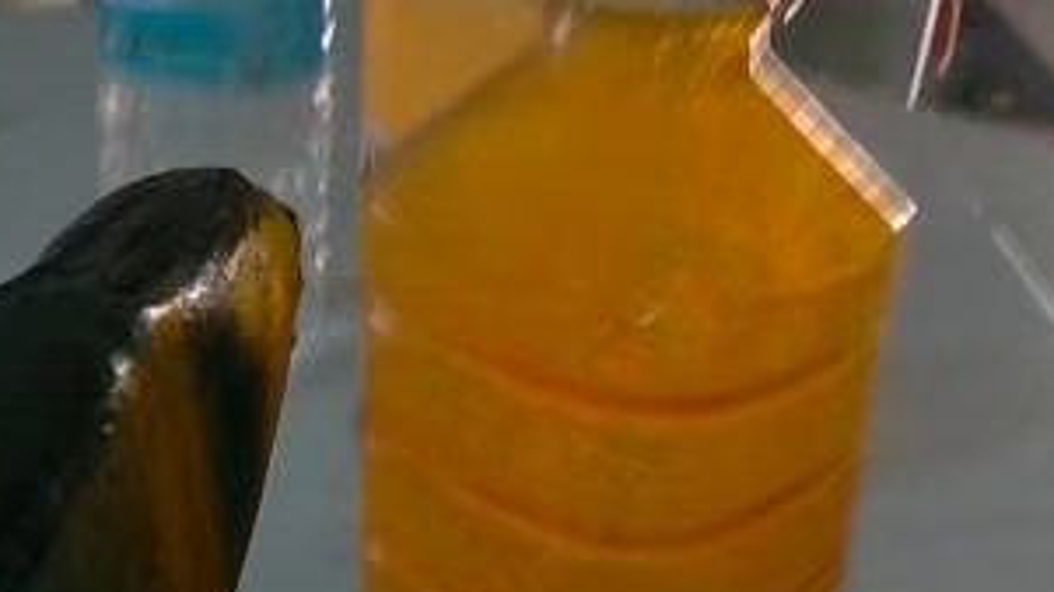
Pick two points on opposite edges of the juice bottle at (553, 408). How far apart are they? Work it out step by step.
Physical span ≈ 5.4 cm
Edge pixels: (365, 406), (872, 412)
Span in the image = √((872 − 365)² + (412 − 406)²) = 507 px
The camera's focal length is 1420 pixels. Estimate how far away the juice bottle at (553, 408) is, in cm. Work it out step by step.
Depth = focal length × physical span ÷ span in the image = 1420 × 5.4 ÷ 507 = 15.1 cm
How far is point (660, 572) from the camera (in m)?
0.142
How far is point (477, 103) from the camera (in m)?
0.147
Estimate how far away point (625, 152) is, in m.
0.140
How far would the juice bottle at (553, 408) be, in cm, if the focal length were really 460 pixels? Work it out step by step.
Depth = focal length × physical span ÷ span in the image = 460 × 5.4 ÷ 507 = 4.9 cm
